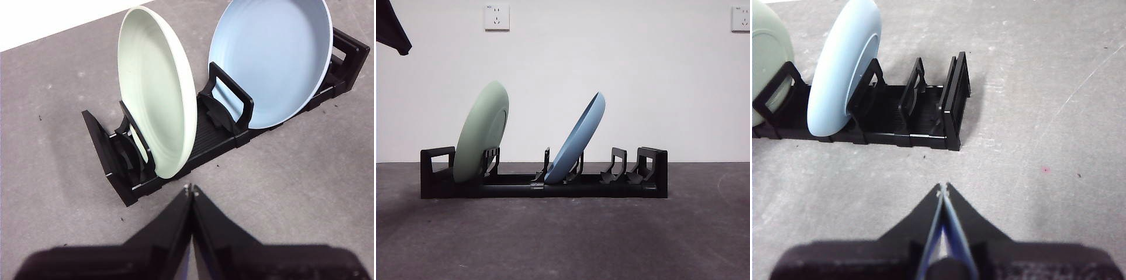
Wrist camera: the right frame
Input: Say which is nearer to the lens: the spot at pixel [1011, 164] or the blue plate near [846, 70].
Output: the blue plate near [846, 70]
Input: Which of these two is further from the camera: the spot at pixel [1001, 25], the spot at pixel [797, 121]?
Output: the spot at pixel [1001, 25]
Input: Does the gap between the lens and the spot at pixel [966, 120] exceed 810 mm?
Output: no
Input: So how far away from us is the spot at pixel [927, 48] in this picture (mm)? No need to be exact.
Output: roughly 528 mm
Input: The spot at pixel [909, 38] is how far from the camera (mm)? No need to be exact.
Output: roughly 563 mm
